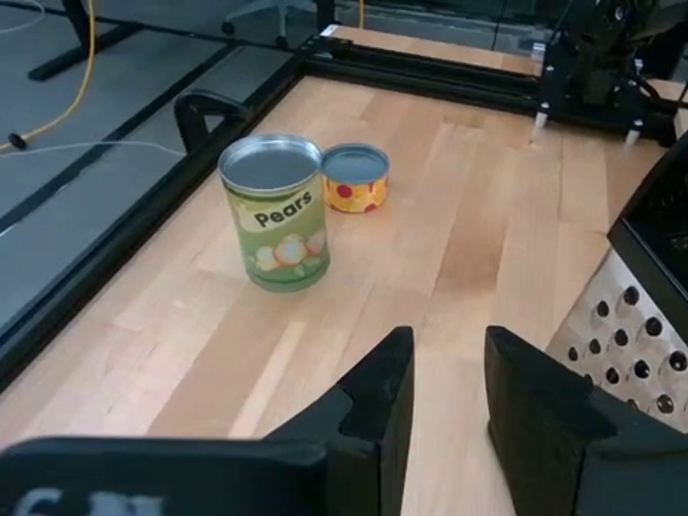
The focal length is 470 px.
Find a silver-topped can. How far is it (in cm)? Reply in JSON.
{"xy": [271, 162], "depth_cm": 31.0}
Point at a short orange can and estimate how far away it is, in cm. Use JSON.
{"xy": [353, 164], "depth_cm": 42.1}
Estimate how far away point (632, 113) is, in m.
0.53
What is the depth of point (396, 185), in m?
0.45
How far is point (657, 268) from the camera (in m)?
0.14
